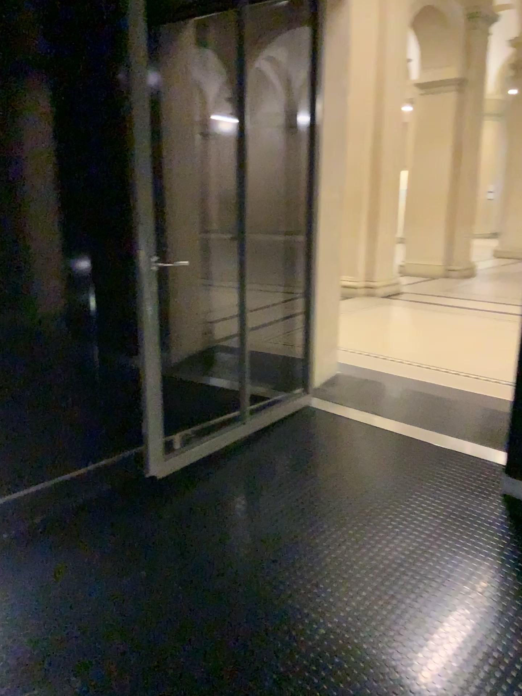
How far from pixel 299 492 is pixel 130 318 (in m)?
1.17

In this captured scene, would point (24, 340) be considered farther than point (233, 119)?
No

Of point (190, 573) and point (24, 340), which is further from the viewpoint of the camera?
point (24, 340)

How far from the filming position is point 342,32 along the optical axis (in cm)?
388

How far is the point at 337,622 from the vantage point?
6.46 feet

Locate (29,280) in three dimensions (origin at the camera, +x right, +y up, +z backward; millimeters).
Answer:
(-963, 253, -2424)

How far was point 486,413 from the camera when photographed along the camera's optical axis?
357cm

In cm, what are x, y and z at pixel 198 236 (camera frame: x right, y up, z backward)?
(-33, 56, -310)

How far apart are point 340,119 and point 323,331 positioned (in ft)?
4.85

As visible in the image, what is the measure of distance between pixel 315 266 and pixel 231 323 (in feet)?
3.69

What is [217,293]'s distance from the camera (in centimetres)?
313

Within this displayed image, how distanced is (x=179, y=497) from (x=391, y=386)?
1976 mm

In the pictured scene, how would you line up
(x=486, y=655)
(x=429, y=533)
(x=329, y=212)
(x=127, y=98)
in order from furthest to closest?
(x=329, y=212) > (x=127, y=98) > (x=429, y=533) > (x=486, y=655)

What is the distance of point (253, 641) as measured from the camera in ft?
6.22

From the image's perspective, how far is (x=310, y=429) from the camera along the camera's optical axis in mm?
3443

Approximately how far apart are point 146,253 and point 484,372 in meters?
2.92

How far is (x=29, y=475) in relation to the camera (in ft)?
8.46

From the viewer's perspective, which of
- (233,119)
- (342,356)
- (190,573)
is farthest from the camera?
(342,356)

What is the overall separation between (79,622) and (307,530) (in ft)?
3.17

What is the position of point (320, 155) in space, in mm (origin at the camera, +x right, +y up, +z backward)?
(410, 1249, -3898)

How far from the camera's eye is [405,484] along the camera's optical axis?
9.20ft

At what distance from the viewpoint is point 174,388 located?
3092mm

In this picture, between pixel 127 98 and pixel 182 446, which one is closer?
pixel 127 98
